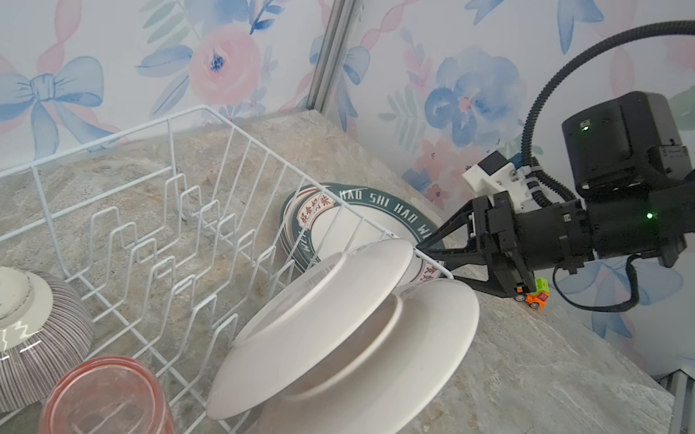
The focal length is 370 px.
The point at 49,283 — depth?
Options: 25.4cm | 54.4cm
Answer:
25.4cm
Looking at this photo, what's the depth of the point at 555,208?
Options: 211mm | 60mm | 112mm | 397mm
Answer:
397mm
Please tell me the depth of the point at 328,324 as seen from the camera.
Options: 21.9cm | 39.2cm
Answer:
21.9cm
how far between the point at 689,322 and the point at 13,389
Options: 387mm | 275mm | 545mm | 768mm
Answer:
768mm
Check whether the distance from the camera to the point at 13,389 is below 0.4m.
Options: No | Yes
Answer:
Yes
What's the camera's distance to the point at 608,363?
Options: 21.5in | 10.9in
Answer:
21.5in
